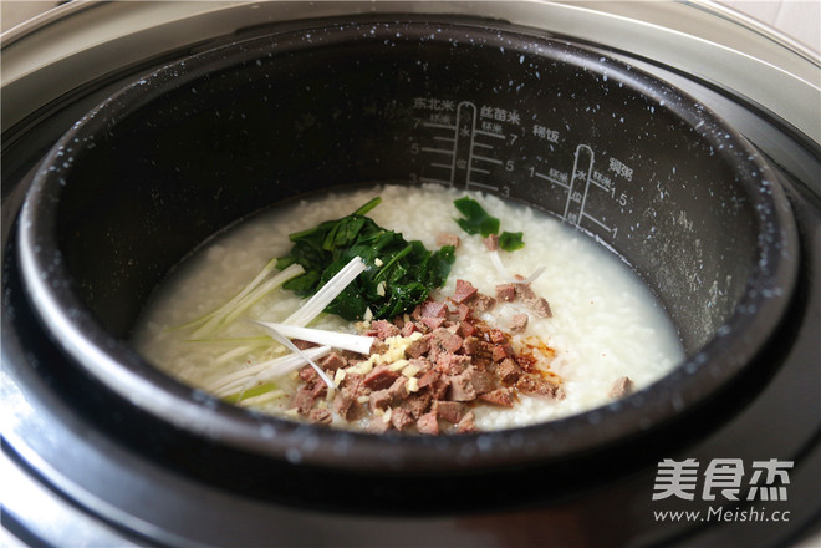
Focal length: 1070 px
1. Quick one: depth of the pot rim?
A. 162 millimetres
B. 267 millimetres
B. 267 millimetres
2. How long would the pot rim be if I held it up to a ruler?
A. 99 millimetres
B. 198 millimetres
B. 198 millimetres
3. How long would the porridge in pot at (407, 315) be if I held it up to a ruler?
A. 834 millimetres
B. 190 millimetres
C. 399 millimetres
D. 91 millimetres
B. 190 millimetres
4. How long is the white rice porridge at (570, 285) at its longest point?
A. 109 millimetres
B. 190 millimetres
B. 190 millimetres
